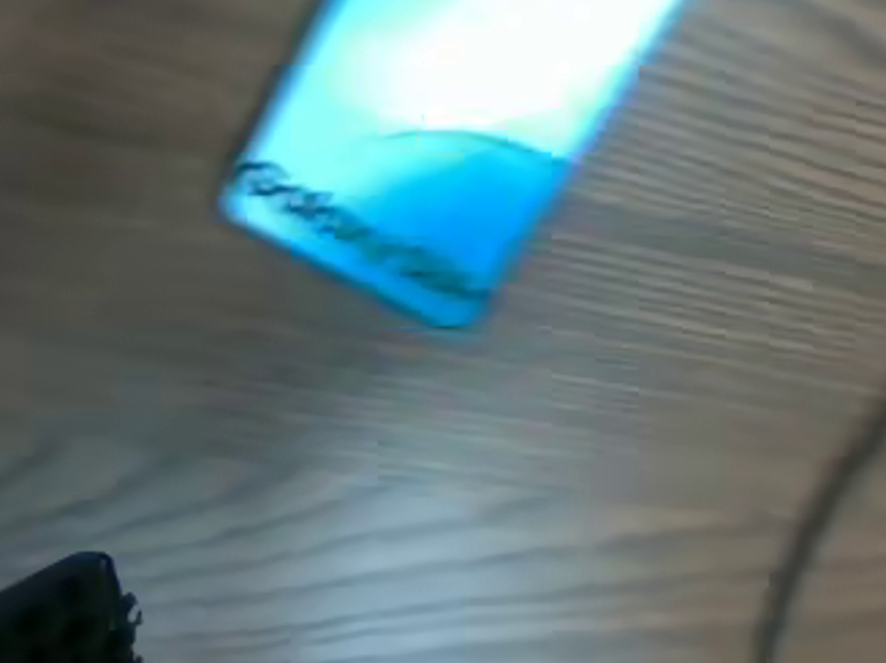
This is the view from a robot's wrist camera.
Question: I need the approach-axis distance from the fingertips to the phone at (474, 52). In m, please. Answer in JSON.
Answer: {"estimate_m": 0.156}

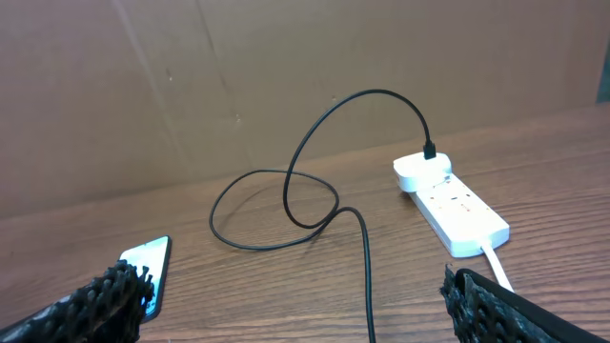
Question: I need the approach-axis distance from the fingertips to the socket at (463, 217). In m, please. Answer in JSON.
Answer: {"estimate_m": 0.215}

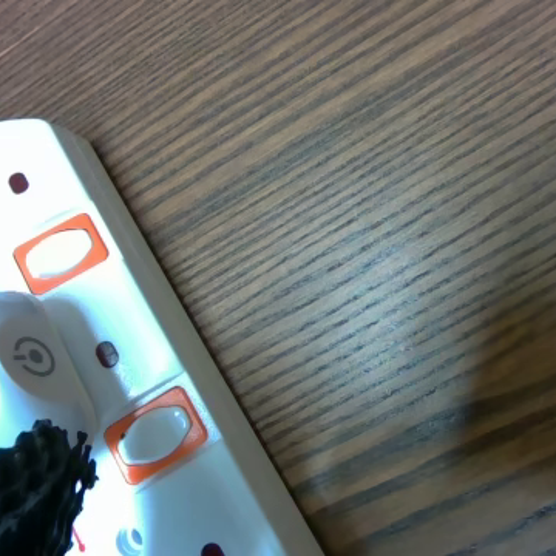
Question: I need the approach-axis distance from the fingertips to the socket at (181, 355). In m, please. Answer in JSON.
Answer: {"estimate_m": 0.037}

